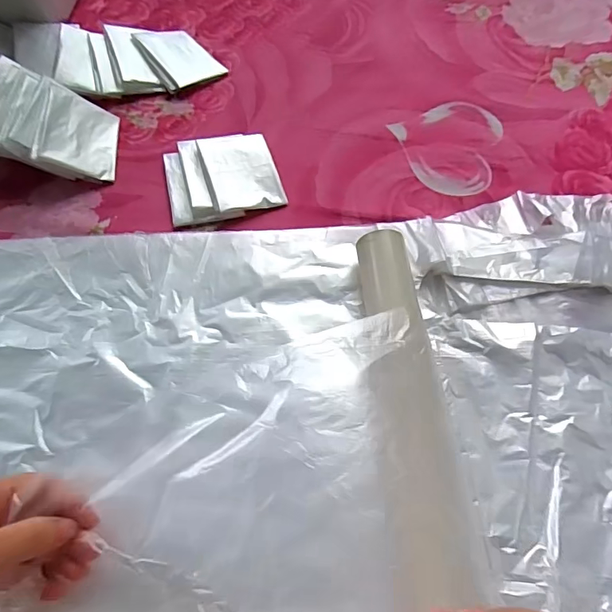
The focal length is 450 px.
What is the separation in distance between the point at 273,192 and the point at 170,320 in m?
0.15

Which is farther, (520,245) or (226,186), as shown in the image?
(226,186)

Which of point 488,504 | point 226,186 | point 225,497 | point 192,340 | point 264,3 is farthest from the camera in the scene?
point 264,3

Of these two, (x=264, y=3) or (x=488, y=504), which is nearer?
(x=488, y=504)

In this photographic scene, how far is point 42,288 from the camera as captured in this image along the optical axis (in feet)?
1.16

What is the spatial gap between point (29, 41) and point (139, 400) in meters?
0.39

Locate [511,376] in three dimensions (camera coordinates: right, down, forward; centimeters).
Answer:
(15.2, 5.2, 33.4)

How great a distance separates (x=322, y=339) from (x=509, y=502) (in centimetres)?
16.5

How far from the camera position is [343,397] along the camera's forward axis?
0.27 meters

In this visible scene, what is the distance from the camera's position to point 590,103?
1.603 ft

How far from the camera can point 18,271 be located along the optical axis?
35.8 cm

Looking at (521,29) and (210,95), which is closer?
(210,95)

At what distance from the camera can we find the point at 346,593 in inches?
8.65

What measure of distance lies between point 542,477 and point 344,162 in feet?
1.03

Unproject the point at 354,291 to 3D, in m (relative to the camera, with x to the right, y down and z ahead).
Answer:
(0.039, -0.012, 0.369)

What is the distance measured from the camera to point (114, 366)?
0.33 m

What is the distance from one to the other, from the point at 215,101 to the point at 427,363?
0.35m

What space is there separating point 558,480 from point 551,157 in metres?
0.31

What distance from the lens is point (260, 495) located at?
24.4cm

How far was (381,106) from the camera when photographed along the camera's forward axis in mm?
482

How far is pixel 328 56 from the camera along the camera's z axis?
0.51 meters

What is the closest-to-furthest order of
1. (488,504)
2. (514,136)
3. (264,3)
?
(488,504), (514,136), (264,3)

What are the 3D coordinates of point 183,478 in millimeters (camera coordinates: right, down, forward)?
(-69, 98, 256)
